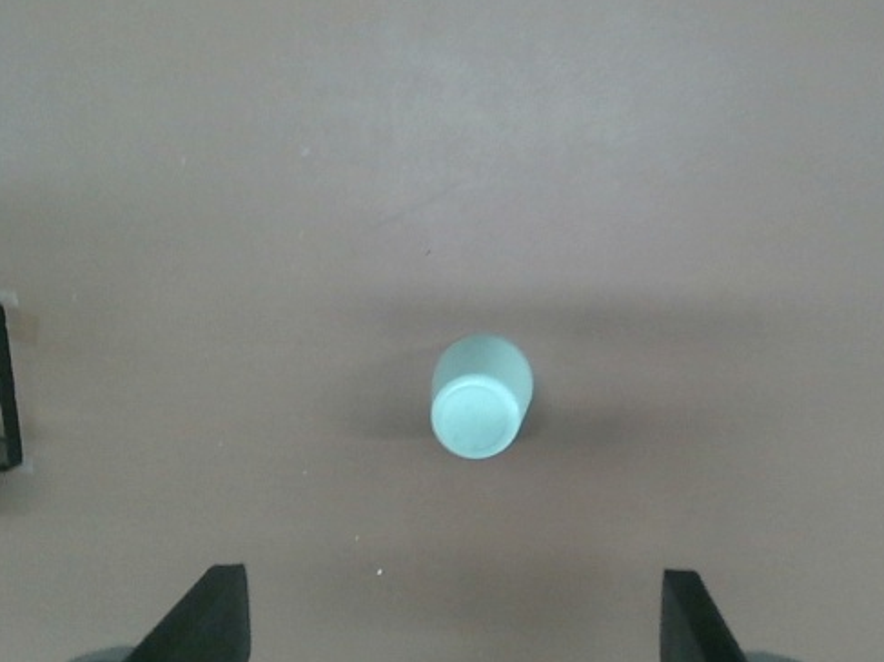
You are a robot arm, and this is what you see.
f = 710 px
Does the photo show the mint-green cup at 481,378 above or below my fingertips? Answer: above
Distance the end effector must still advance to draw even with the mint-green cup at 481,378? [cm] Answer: 28
